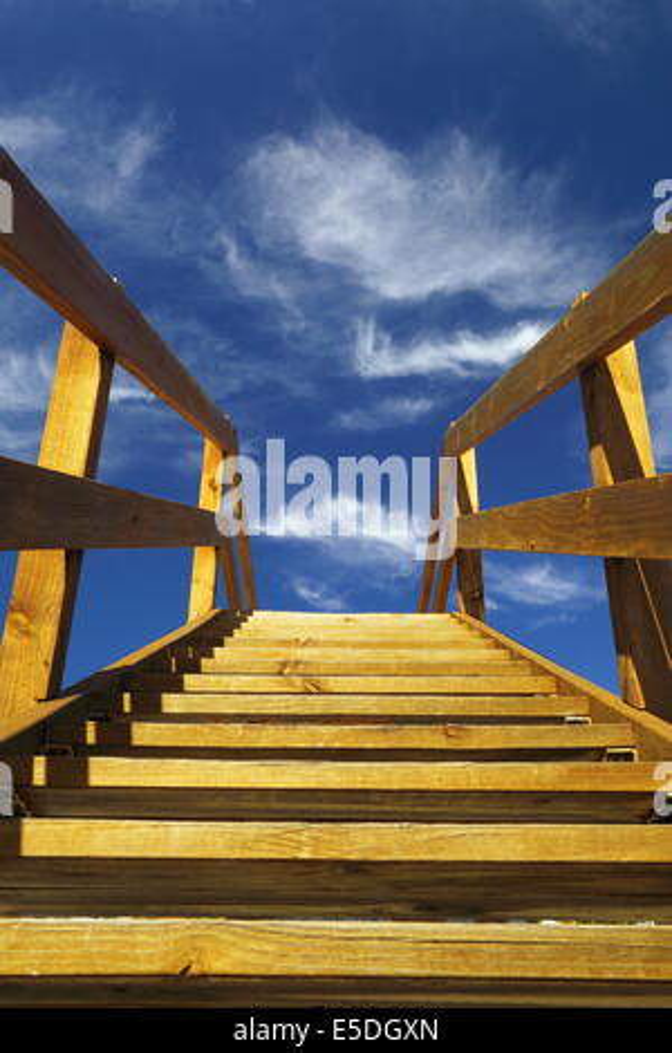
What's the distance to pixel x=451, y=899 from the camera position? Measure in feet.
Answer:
6.0 feet.
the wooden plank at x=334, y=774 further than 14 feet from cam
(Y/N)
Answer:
N.
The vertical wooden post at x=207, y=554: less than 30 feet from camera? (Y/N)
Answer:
Y.
